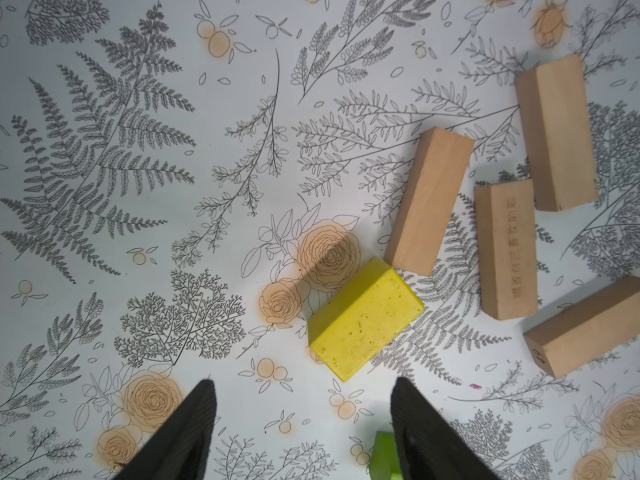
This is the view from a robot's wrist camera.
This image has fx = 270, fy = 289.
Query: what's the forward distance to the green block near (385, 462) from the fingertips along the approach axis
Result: It's 0.029m.
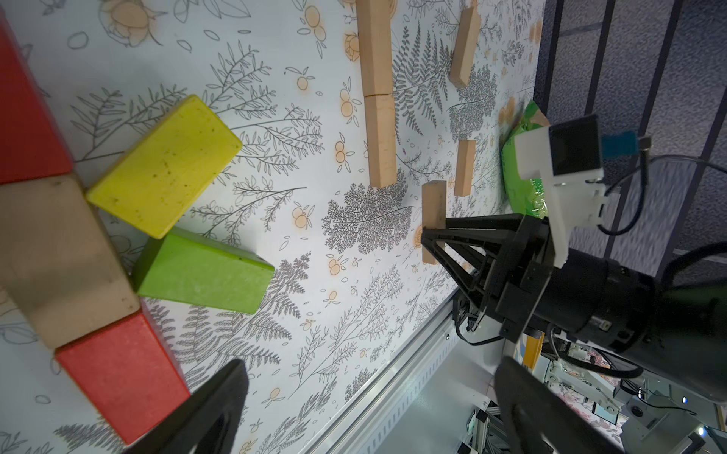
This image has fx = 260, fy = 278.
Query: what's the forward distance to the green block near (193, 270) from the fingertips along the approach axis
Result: It's 0.043m.
